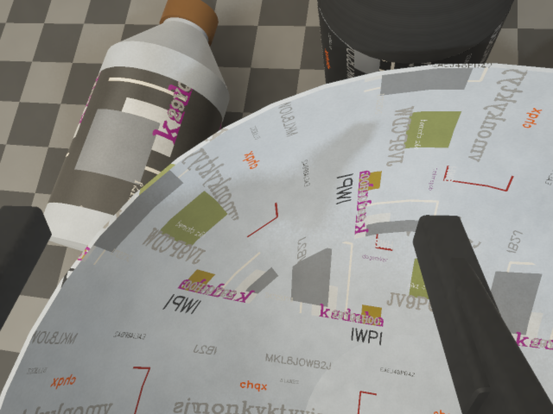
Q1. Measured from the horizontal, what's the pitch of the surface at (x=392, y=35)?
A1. 90 degrees

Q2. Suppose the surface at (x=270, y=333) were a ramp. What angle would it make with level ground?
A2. 44 degrees

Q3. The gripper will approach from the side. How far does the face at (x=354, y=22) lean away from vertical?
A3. 0 degrees

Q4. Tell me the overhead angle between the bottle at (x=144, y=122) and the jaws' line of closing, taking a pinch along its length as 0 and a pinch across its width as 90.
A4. 77 degrees

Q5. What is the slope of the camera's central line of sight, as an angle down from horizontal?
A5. 71 degrees

